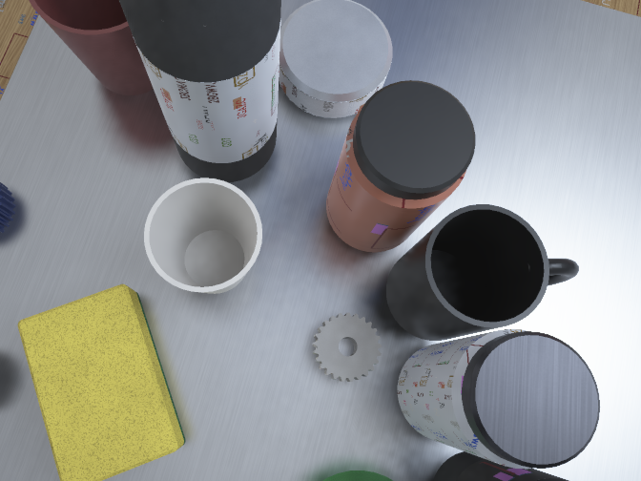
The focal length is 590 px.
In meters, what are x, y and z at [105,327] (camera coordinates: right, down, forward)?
(-0.135, 0.055, 0.363)

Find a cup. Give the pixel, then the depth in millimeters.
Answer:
(203, 236), 416 millimeters

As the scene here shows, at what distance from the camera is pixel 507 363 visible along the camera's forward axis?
27.0cm

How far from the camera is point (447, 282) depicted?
0.42 m

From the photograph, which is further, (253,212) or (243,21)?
(253,212)

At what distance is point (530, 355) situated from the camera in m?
0.27

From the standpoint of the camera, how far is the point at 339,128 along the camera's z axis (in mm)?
449

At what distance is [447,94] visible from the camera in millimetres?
310

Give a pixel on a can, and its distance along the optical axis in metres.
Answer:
(333, 57), 0.423 metres

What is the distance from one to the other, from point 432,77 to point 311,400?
263mm

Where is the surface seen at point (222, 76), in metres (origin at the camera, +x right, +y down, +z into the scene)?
(-0.048, -0.080, 0.283)

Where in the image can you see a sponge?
(100, 386)

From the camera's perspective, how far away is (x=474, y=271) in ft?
1.38

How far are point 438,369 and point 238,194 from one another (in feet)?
0.50

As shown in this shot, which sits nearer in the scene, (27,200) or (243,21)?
(243,21)

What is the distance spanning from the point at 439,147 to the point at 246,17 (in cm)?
11.7

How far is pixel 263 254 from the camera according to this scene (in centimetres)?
42.1

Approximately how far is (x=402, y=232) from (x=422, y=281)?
5.1 centimetres

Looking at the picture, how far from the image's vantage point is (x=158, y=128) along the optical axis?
0.44 metres
